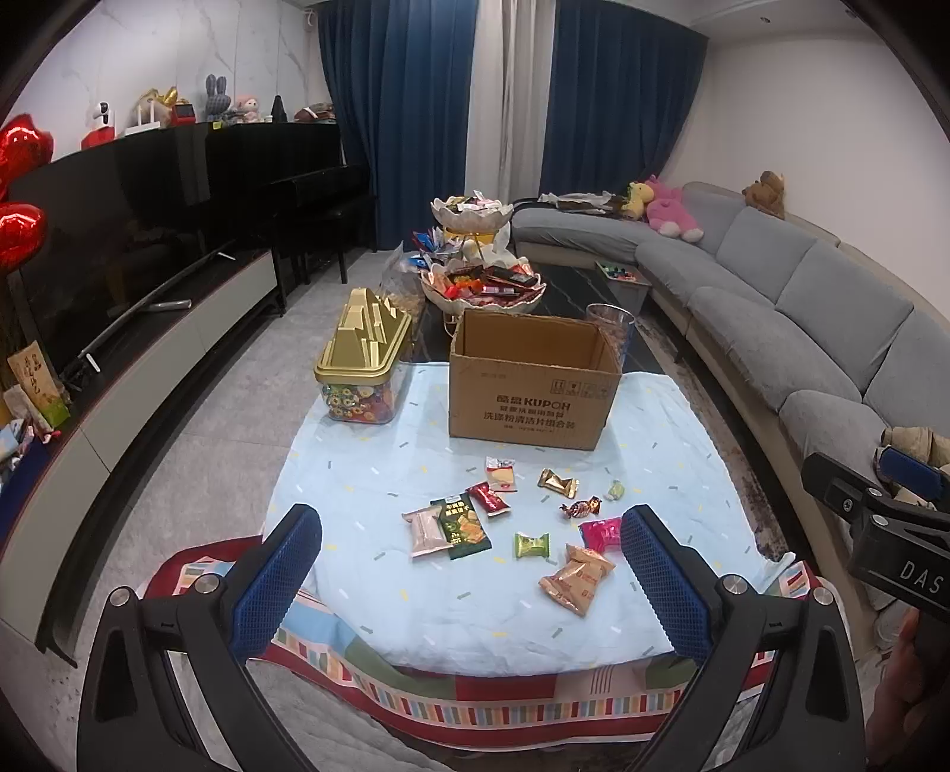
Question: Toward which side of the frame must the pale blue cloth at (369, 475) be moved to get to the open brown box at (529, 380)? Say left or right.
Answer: Right

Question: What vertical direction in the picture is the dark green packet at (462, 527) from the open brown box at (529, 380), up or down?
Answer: Down

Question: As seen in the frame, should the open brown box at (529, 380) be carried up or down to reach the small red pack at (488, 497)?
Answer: Down

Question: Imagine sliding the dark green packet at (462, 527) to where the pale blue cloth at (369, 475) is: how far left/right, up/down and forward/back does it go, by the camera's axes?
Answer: 13.6 centimetres left, then 5.1 centimetres up, then 6.6 centimetres forward

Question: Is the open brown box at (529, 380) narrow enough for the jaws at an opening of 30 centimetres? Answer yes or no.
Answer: Yes

